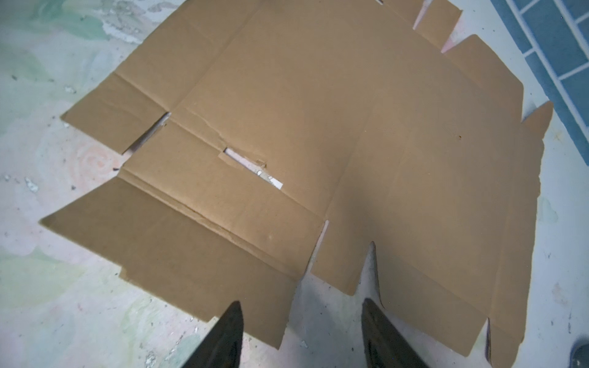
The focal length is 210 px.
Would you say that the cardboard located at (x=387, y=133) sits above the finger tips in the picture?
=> Yes
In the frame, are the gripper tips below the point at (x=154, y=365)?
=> No
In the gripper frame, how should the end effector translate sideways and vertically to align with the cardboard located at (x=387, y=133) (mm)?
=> Right: 101 mm and up: 38 mm
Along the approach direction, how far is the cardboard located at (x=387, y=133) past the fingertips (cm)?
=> 17.1 cm
